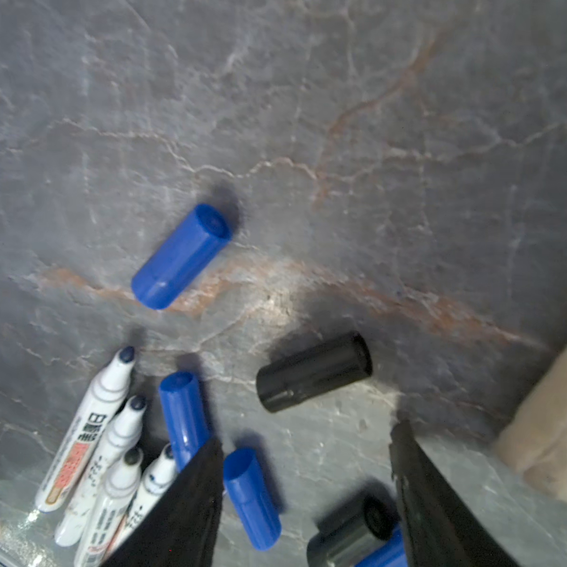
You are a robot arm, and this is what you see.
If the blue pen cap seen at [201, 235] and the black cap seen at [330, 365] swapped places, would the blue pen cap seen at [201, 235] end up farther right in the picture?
yes
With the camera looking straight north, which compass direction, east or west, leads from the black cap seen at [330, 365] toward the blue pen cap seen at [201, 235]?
west
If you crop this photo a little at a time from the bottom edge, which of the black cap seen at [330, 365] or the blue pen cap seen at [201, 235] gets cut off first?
the black cap
